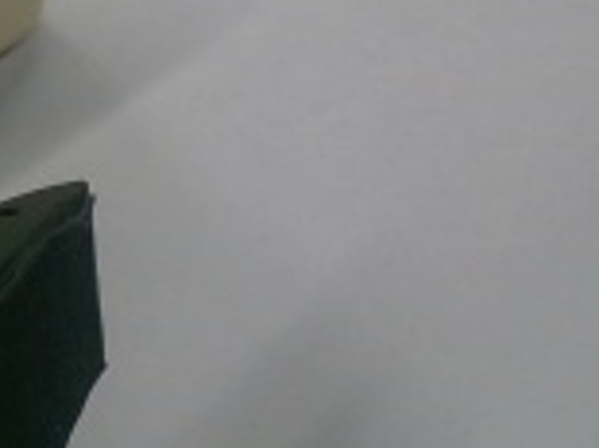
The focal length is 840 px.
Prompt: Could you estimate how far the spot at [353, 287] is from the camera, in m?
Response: approximately 0.198 m

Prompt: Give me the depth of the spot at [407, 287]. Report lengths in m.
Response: approximately 0.200 m

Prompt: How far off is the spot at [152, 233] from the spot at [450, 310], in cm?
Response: approximately 7.2 cm

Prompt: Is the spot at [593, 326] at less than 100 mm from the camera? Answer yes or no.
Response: no

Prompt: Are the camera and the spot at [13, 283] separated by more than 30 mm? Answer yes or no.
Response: yes

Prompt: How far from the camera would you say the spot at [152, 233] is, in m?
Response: approximately 0.199 m

